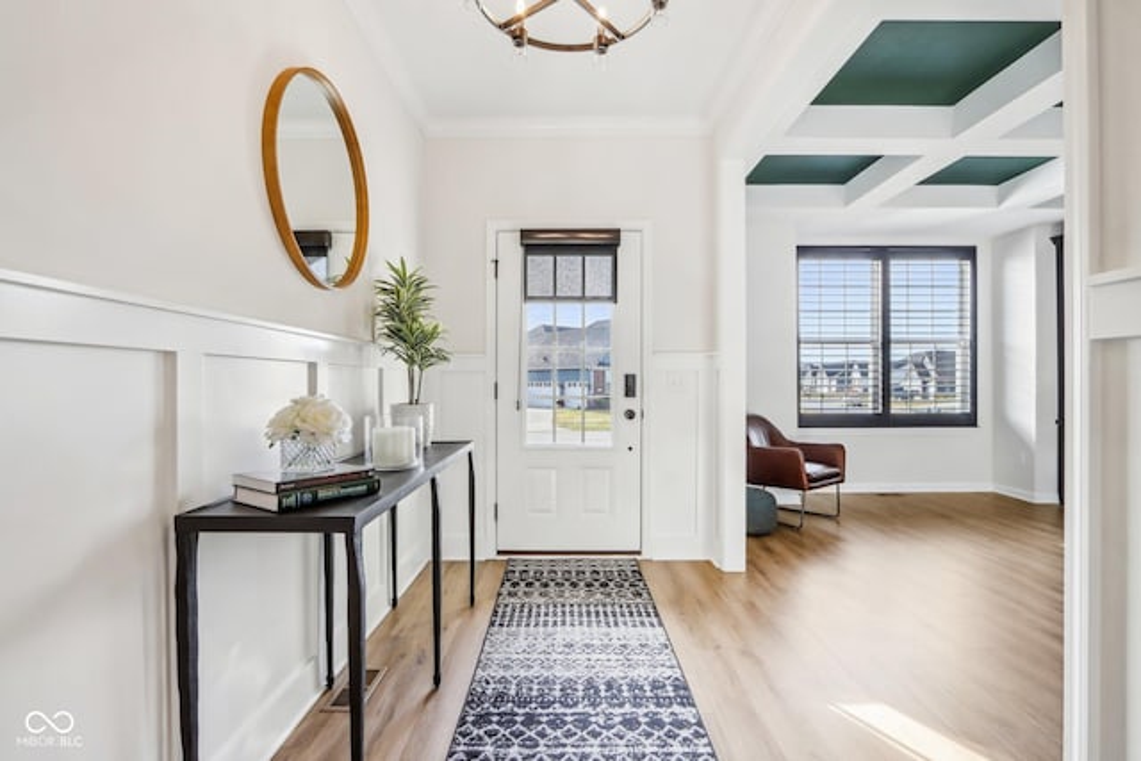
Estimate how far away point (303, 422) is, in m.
1.485
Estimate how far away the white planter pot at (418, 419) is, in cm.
240.6
